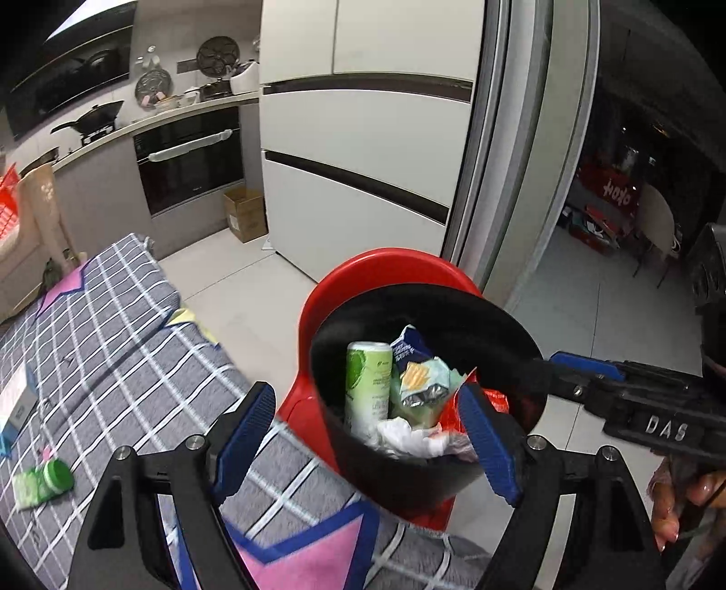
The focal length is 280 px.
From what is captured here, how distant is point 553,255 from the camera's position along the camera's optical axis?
156.9 cm

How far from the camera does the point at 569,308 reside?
1.178 meters

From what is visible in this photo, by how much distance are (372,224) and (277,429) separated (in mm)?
636

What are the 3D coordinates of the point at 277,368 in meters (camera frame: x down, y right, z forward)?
(0.187, -0.282, 0.867)

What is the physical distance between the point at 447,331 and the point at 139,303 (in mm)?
389

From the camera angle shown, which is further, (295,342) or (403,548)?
(295,342)

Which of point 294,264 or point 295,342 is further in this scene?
point 294,264

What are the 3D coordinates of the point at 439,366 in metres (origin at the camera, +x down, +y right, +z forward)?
(0.059, 0.079, 0.286)

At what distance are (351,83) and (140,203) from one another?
1169 mm

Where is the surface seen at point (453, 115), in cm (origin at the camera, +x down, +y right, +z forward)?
(-37.3, 16.8, 42.2)

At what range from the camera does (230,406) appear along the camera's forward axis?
199 mm

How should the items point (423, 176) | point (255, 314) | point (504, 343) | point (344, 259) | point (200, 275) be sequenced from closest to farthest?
1. point (504, 343)
2. point (423, 176)
3. point (344, 259)
4. point (255, 314)
5. point (200, 275)

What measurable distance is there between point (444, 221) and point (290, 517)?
0.595 m

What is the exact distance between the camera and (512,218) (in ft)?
1.507

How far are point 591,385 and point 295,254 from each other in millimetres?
1155

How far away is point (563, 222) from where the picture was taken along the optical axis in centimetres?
196.8

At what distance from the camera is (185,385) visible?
207 mm

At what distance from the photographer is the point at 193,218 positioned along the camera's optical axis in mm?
1277

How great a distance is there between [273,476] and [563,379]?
192 mm

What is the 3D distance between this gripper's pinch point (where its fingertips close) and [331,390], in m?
0.153

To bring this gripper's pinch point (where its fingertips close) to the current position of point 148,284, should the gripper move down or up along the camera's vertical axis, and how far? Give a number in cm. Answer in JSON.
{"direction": "up", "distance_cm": 7.0}

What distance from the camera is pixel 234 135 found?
1.173 meters

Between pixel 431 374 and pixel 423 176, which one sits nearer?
pixel 431 374

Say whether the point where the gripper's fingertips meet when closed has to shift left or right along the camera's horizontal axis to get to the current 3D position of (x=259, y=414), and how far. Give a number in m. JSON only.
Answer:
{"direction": "left", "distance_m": 0.039}

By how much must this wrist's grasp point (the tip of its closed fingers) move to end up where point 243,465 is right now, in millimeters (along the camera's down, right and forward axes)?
(16, -39, -56)

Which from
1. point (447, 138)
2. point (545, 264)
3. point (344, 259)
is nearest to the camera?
point (447, 138)

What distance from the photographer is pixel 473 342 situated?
31.0 cm
